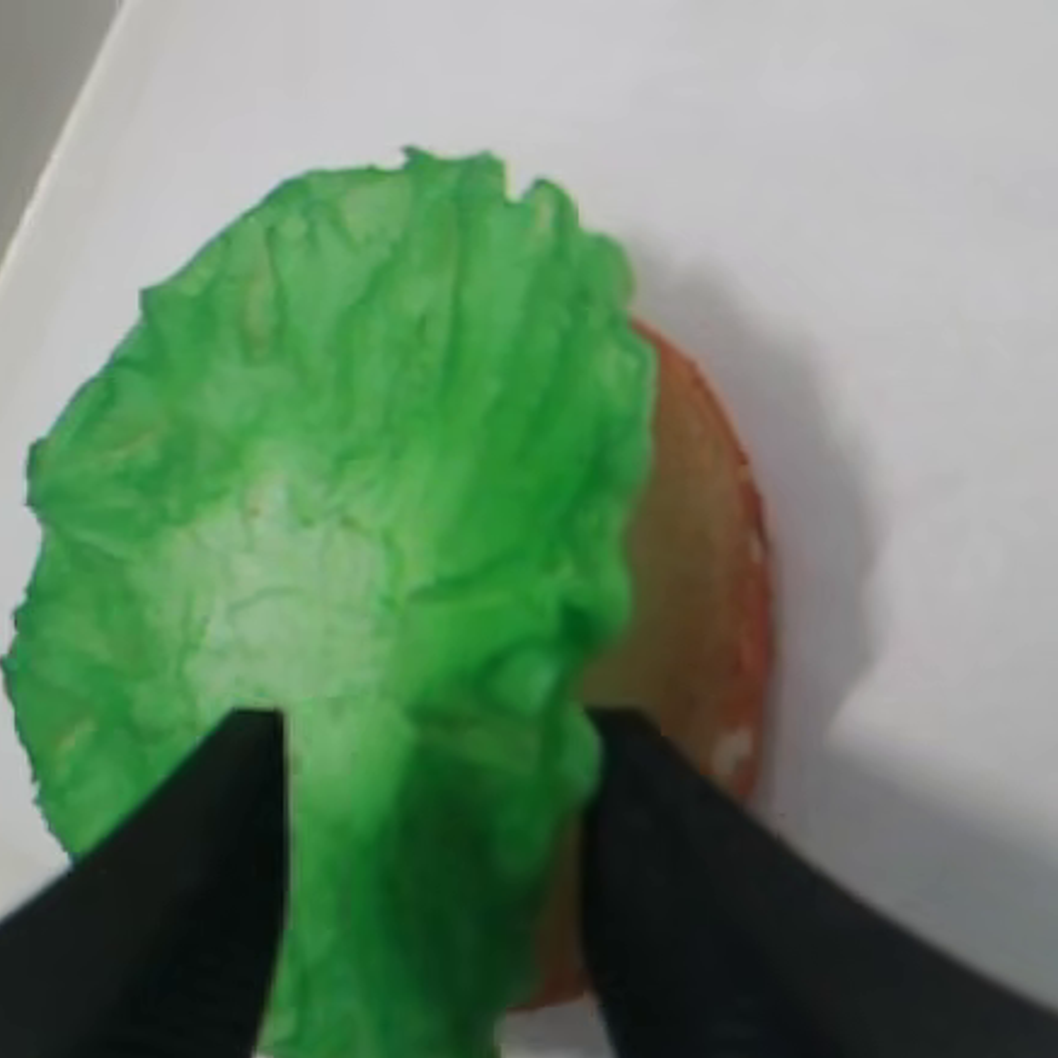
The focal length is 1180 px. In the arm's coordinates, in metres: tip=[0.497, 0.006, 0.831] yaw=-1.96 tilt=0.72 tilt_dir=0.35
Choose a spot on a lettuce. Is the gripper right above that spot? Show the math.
Lettuce: at (354, 582)
Spot straight below the gripper: (431, 786)
Gap right in the image ≈ -0.002 m
Gap up in the image ≈ 0.021 m
Image right, in the arm's axes = (cos(yaw), sin(yaw)) = (cos(-1.96), sin(-1.96)) = (-0.379, -0.925)
Image up, in the arm's axes = (-sin(yaw), cos(yaw)) = (0.925, -0.379)
Move = gap right * image right + gap up * image up = -0.002 * (-0.379, -0.925) + 0.021 * (0.925, -0.379) = (0.020, -0.006) m
Goal = tip + move = (0.497, 0.006) + (0.020, -0.006) = (0.517, 0.000) m
Length of the move = sqrt(0.020^2 + (-0.006)^2) = 0.021 m
Lined up (within 0.02 m)? 0.021 >= 0.02, so no
